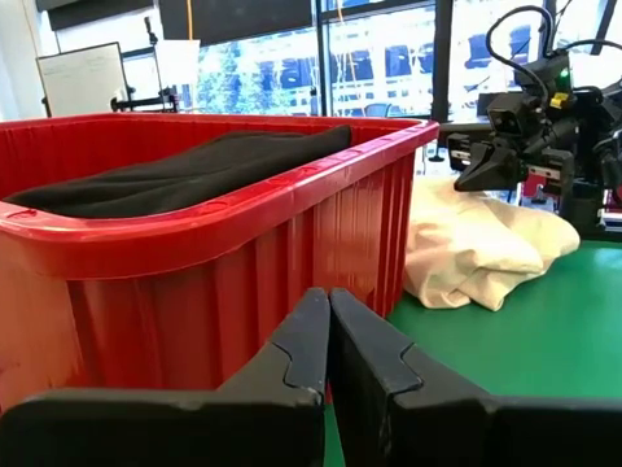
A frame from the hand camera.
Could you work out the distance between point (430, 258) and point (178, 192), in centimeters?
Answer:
31.5 centimeters
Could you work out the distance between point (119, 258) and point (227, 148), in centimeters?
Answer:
29.9 centimeters
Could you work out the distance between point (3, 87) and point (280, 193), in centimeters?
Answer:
497.1 centimeters
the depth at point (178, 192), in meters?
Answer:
0.298 meters
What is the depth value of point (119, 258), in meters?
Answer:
0.135 meters
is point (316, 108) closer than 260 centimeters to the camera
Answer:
no
